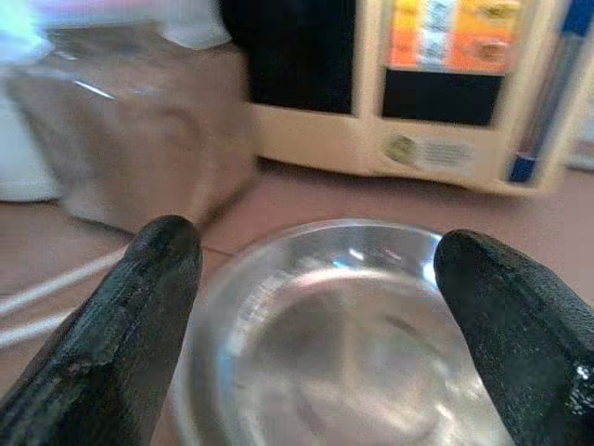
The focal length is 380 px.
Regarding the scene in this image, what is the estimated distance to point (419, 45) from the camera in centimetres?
21.7

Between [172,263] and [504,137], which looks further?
[504,137]

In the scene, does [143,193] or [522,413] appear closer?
[522,413]

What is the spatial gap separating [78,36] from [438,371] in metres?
0.23

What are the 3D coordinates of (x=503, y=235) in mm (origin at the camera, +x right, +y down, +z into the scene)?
(137, 8, 244)

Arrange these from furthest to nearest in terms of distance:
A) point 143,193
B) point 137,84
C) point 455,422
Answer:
point 143,193, point 137,84, point 455,422

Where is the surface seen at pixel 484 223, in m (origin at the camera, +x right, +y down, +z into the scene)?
(0.128, 0.000, 0.254)

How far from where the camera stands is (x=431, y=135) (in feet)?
0.81

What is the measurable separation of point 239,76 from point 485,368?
22.3cm

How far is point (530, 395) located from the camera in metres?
0.07

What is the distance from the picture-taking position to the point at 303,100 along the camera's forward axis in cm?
26.5

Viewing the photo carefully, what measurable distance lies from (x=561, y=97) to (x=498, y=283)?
0.20 metres

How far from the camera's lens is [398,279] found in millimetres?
201

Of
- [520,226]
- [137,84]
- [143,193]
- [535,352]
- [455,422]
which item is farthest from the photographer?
[520,226]

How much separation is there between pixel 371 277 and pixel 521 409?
0.14m

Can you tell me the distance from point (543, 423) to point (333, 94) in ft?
0.74

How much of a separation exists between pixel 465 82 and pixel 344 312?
0.503 ft

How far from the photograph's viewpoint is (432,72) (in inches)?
8.81

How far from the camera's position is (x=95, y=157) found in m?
0.21

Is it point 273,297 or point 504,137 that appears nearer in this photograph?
point 273,297

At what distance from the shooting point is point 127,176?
210 mm

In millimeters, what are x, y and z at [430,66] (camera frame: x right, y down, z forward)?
(80, -94, 222)

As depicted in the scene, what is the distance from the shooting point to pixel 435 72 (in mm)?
223
